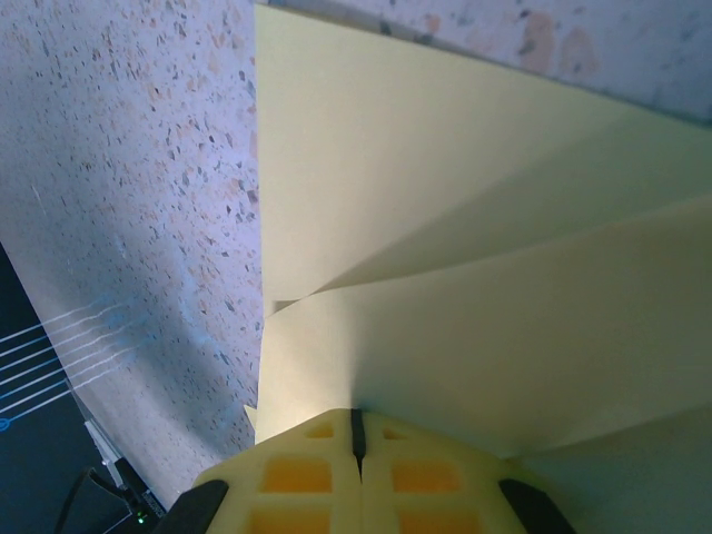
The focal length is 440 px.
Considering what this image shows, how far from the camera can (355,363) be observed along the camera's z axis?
8.7 centimetres

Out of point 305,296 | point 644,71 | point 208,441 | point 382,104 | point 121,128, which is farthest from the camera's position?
point 208,441

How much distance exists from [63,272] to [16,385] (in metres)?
0.414

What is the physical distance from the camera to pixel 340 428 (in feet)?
0.260

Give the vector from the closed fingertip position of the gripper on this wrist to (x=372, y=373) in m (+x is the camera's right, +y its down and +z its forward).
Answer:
(0.001, -0.015, -0.009)

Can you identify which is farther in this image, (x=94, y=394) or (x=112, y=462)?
(x=112, y=462)

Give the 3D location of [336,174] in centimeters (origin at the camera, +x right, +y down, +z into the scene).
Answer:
(-0.3, -1.6, 7.0)

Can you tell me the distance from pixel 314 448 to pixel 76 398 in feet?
2.223

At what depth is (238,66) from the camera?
7.6 cm

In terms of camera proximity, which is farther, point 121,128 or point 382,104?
point 121,128

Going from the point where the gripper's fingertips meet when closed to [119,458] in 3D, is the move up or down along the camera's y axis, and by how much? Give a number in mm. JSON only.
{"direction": "down", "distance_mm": 194}

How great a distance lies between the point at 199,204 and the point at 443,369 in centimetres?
7.3

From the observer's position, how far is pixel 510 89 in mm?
46

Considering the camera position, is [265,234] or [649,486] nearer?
[649,486]

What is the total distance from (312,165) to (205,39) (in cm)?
3.4

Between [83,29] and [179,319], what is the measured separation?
9.1cm

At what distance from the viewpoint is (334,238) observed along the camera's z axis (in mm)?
76

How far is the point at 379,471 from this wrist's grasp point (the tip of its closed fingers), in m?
0.028

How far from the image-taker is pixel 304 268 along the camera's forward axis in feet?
0.284

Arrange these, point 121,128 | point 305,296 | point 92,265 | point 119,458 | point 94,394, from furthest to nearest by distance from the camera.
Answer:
1. point 119,458
2. point 94,394
3. point 92,265
4. point 121,128
5. point 305,296

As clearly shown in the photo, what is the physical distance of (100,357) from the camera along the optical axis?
317 millimetres

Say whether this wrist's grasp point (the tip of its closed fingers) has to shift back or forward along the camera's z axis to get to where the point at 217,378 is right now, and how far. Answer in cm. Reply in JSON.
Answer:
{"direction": "forward", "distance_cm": 5.7}

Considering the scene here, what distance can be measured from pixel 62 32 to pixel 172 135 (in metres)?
0.061

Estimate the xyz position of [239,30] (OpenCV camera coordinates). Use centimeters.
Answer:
(-2.0, -4.1, 7.3)

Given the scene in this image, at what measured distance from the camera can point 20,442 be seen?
58.6 centimetres

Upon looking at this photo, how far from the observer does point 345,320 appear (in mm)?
84

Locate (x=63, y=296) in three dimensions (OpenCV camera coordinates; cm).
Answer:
(-22.2, 1.9, 32.6)
